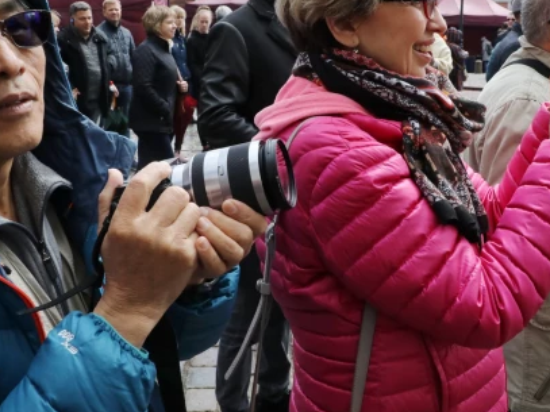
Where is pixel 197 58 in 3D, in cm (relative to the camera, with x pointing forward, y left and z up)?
(1021, 106, 203)

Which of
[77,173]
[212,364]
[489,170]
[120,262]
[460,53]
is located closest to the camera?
[120,262]

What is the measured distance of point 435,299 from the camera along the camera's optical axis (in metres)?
1.55

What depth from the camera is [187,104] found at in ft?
33.0

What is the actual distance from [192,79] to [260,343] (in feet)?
30.2

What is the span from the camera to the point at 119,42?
917 cm

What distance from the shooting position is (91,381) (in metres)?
1.04

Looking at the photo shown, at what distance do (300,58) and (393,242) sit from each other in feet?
1.92

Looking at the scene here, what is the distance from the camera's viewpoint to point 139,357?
1089 mm

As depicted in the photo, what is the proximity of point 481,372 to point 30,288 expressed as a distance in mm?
1078

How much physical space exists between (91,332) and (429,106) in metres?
0.97

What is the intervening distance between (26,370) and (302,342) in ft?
2.64

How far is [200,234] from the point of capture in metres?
1.15

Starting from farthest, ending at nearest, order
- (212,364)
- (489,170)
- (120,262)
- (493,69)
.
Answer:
(493,69), (212,364), (489,170), (120,262)

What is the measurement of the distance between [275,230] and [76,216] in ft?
1.61

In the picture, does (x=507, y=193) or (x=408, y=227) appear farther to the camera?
(x=507, y=193)

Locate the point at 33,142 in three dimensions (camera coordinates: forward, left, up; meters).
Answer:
(1.25, 0.41, 0.11)

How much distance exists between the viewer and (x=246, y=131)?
11.4 ft

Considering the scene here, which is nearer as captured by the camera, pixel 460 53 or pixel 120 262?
pixel 120 262

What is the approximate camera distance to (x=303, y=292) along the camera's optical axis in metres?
1.75

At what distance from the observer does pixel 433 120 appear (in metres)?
1.71

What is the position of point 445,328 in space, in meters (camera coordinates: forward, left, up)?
(1.59, -0.35, -0.25)

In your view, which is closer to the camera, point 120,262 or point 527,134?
point 120,262
